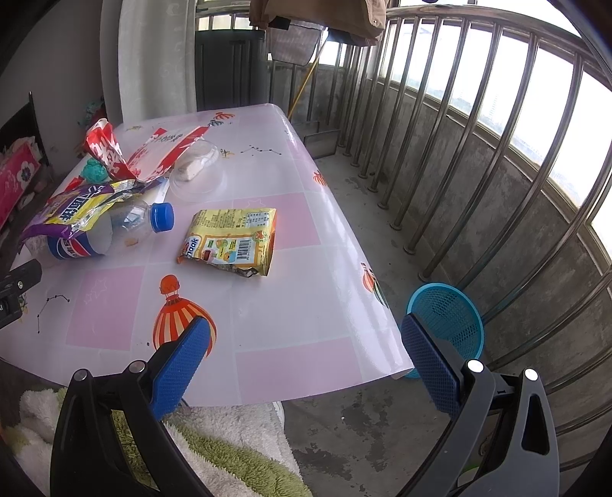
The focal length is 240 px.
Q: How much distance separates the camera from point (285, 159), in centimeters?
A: Approximately 37.9 cm.
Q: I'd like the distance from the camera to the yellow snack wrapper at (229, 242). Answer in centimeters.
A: Approximately 22.1 cm.
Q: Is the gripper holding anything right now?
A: No, its jaws are open with nothing held between them.
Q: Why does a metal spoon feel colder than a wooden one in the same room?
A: Metal conducts heat away from your hand faster than wood does.
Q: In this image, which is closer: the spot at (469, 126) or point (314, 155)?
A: The spot at (469, 126).
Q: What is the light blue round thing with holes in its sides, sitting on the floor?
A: A plastic basket
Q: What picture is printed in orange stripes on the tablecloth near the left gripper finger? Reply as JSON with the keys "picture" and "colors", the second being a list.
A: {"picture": "hot air balloon", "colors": ["orange", "white"]}
